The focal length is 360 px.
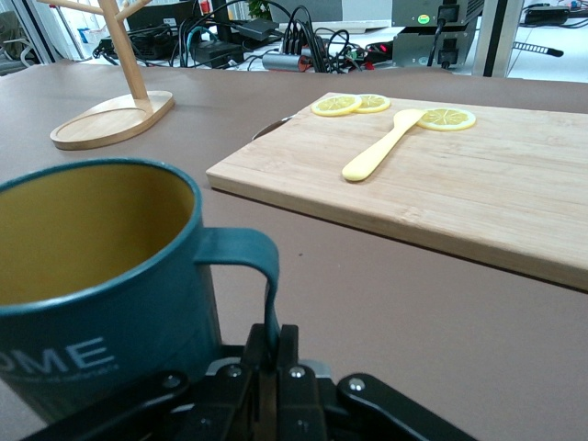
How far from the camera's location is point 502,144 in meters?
0.307

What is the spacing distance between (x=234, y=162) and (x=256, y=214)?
7.2cm

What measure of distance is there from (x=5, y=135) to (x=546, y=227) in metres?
0.678

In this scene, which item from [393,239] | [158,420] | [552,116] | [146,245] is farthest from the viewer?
[552,116]

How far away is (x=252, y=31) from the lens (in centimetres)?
93.4

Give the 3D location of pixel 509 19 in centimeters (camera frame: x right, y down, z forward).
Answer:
(25.1, -24.2, 41.7)

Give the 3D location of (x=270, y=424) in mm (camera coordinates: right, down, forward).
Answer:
(-11, 84, 149)

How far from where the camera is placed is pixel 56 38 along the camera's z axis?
1.035 metres

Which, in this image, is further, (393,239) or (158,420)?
(393,239)

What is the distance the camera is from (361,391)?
107mm

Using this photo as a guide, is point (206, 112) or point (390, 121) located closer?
point (390, 121)

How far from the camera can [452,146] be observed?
0.313m

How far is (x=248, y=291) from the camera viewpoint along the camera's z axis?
0.717 ft

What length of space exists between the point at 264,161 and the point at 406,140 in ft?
0.441

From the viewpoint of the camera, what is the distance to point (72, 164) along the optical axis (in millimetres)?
132

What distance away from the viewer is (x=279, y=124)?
0.425 metres

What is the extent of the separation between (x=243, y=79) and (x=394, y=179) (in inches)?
18.79
